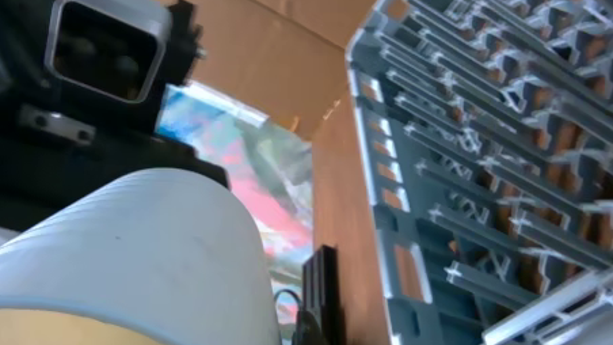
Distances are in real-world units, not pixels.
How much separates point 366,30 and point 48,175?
0.492 metres

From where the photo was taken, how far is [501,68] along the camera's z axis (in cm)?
44.1

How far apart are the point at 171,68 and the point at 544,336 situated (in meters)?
0.229

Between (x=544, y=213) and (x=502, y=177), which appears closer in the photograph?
(x=502, y=177)

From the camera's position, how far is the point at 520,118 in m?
0.393

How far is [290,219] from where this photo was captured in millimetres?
1114

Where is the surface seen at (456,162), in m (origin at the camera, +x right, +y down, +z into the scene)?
(0.138, -0.009, 0.419)

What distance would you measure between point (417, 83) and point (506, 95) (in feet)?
0.343

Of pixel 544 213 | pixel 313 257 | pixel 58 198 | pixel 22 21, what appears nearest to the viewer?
pixel 58 198

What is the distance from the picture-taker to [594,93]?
0.335 metres

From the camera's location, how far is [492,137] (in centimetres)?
33.7

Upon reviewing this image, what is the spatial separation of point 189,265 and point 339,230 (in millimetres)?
594

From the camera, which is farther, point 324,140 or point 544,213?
point 324,140

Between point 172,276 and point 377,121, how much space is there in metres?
0.467

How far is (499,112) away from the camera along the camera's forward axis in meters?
0.382

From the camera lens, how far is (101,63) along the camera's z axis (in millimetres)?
193

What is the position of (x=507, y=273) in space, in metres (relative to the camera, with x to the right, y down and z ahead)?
(0.152, 0.077, 0.340)

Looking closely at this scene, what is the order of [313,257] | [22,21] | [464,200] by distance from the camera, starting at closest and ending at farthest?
[22,21] → [464,200] → [313,257]

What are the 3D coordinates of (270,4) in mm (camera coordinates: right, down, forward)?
(-63, -287, 763)

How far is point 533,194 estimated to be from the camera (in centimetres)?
30.1

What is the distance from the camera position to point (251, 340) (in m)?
0.065

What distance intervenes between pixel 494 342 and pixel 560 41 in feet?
0.926

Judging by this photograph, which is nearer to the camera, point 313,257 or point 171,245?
point 171,245
